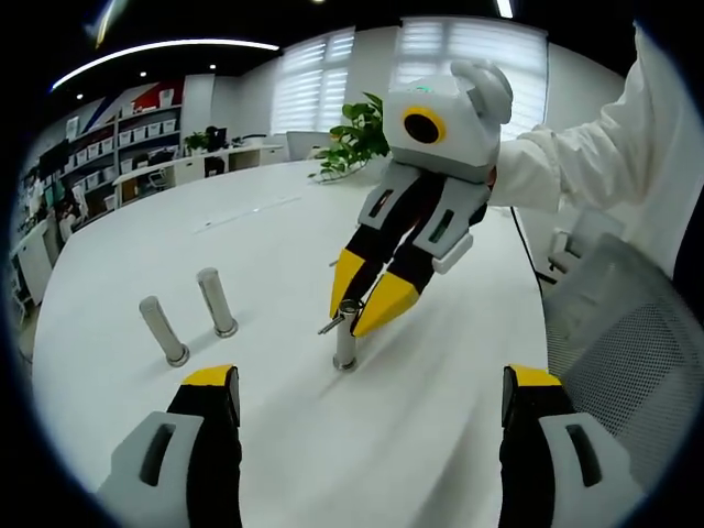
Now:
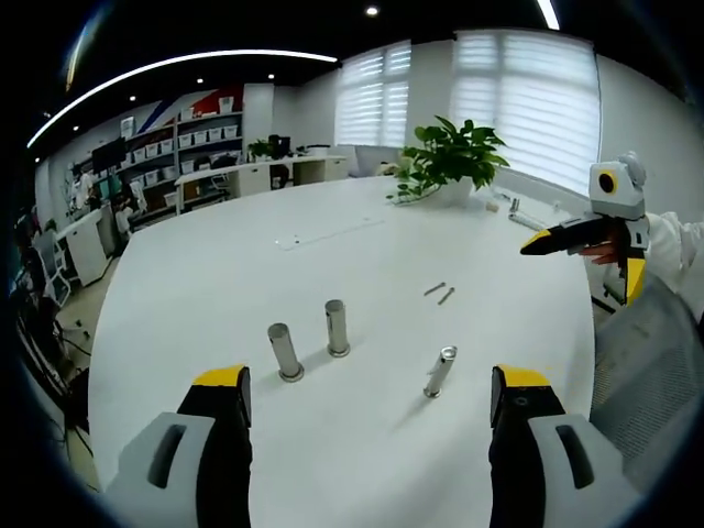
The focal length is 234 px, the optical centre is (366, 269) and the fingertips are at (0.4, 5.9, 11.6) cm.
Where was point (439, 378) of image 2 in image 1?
[347, 345]
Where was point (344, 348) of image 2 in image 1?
[230, 326]
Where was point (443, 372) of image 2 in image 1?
[347, 333]
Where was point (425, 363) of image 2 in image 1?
[318, 325]
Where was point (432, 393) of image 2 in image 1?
[345, 365]
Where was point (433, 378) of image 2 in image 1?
[341, 346]
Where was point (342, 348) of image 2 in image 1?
[227, 326]
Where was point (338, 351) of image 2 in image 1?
[223, 330]
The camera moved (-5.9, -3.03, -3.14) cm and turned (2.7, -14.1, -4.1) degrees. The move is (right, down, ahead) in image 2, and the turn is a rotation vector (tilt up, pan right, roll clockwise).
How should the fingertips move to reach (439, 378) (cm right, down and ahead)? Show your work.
Match in image 1: (347, 345)
Lens distortion: too large to triangulate
Estimated depth: about 18.4 cm
Right of the camera: about 6.4 cm
Down from the camera: about 9.8 cm
From the fingertips = (right, down, depth) - fingertips = (6.4, 9.8, 18.4) - (0.4, 5.9, 11.6) = (6.0, 3.9, 6.8) cm
Between the fingers? no
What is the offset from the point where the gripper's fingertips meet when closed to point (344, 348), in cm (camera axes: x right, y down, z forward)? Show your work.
Match in image 1: (230, 326)
Lens distortion: too large to triangulate
Estimated depth: about 24.2 cm
Right of the camera: about -2.4 cm
Down from the camera: about 8.6 cm
From the fingertips = (right, down, depth) - fingertips = (-2.4, 8.6, 24.2) - (0.4, 5.9, 11.6) = (-2.8, 2.7, 12.6) cm
Between the fingers? no
